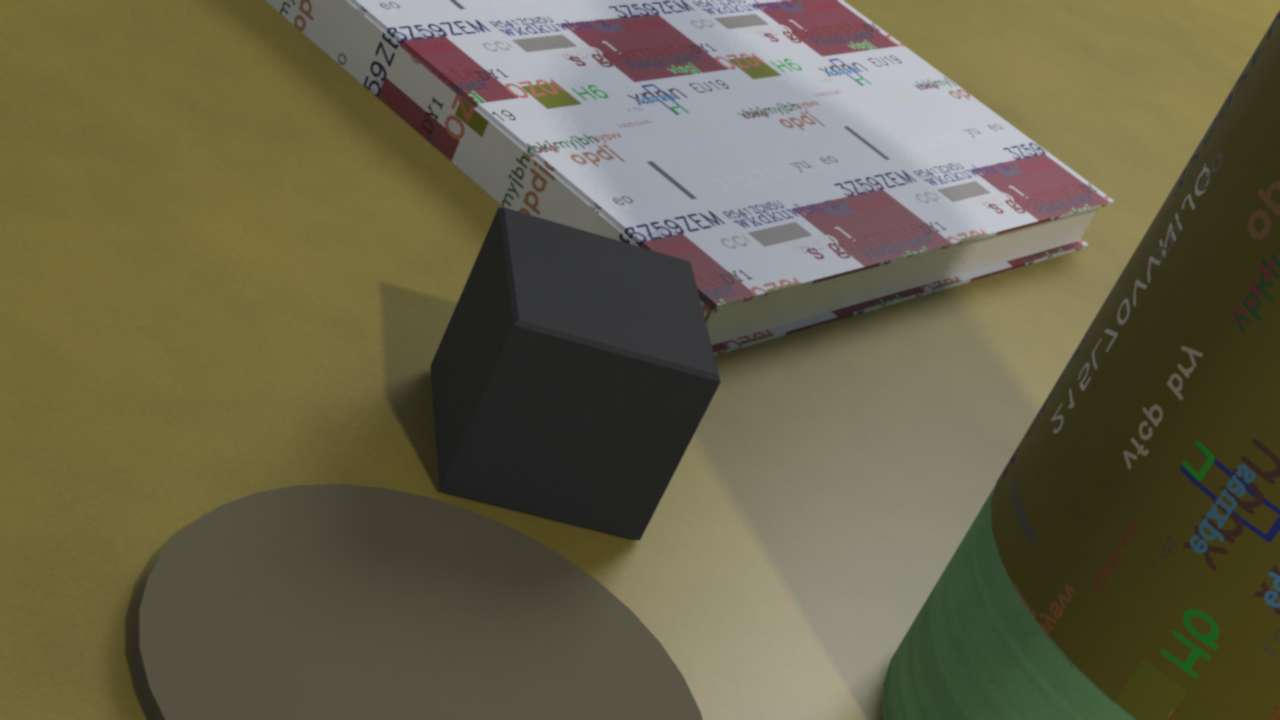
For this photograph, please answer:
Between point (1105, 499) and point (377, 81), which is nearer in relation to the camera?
point (1105, 499)

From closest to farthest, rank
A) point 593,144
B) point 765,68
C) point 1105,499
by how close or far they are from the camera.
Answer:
point 1105,499
point 593,144
point 765,68

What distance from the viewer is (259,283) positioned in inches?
16.45

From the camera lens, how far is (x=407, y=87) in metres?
0.488

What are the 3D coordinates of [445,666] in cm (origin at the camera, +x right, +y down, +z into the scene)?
(-2.9, 4.5, 34.6)

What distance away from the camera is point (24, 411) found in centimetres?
36.2

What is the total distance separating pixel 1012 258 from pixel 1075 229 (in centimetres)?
2.7

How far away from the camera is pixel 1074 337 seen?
1.747 ft

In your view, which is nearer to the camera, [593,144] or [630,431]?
[630,431]

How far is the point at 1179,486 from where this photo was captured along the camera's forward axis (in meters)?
0.329

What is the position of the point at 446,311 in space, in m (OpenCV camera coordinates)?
(-0.036, -0.009, 0.435)

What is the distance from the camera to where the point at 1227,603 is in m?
0.328

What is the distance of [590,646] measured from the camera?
36.4cm

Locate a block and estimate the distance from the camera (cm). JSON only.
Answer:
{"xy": [570, 376], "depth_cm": 37.7}

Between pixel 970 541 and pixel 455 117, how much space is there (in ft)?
0.522

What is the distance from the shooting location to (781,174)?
0.507m

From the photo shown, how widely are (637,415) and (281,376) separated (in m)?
0.062

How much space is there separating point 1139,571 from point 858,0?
34.6cm
